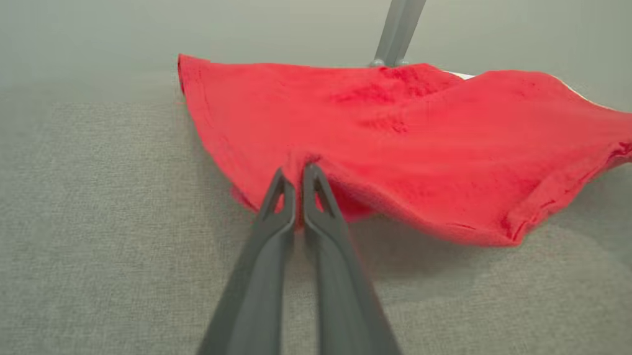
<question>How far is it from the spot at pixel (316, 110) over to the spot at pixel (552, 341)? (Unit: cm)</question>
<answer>Just about 24.5 centimetres.</answer>
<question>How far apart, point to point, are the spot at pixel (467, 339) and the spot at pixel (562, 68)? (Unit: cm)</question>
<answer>That's roughly 91.9 centimetres.</answer>
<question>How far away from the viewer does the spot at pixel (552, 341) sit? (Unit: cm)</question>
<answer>Its depth is about 19.9 centimetres.</answer>
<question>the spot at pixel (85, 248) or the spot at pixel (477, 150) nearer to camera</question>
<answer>I'd say the spot at pixel (85, 248).</answer>
